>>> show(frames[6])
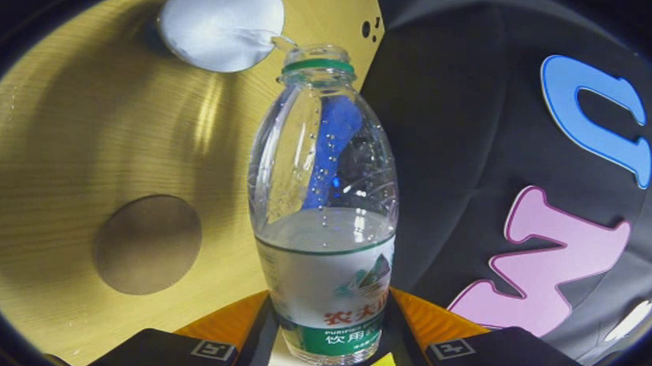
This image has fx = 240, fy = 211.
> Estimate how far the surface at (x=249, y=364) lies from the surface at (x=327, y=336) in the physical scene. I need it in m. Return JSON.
{"value_m": 0.049}
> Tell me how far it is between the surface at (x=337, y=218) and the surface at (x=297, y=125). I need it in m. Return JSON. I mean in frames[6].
{"value_m": 0.044}
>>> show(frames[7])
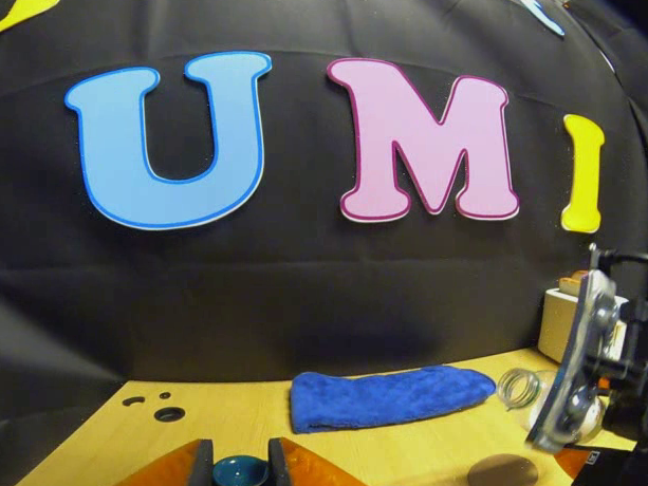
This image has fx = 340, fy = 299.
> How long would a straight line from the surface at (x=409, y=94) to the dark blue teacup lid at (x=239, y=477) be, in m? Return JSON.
{"value_m": 0.574}
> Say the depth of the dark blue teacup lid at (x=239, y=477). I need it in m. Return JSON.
{"value_m": 0.098}
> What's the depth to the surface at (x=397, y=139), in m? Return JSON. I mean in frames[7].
{"value_m": 0.505}
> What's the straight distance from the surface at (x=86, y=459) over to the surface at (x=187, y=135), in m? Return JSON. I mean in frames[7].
{"value_m": 0.549}
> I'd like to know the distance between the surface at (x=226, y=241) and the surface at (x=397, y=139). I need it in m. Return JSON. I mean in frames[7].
{"value_m": 0.318}
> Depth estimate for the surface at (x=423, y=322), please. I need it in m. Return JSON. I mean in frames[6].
{"value_m": 0.088}
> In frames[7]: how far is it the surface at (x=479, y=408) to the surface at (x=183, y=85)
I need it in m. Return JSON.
{"value_m": 0.733}
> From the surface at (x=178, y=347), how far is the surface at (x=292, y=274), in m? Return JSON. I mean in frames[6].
{"value_m": 0.064}
